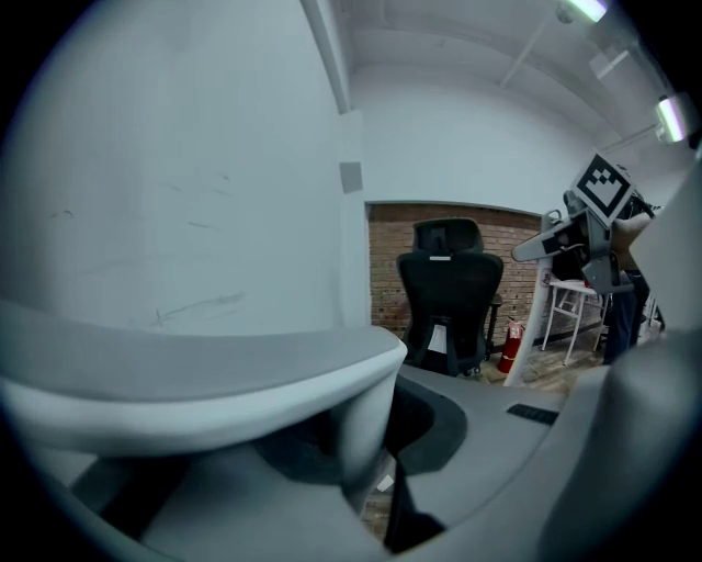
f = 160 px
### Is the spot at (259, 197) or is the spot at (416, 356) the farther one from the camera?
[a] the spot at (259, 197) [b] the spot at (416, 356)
b

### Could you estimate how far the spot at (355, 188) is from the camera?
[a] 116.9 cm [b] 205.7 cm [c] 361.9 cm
a

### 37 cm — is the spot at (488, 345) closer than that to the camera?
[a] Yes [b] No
b

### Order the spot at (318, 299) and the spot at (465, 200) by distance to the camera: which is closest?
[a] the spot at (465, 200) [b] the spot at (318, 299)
b

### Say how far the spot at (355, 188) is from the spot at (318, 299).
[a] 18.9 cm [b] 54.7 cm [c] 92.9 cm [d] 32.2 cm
c

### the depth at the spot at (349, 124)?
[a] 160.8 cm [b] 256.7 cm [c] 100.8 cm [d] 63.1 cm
c

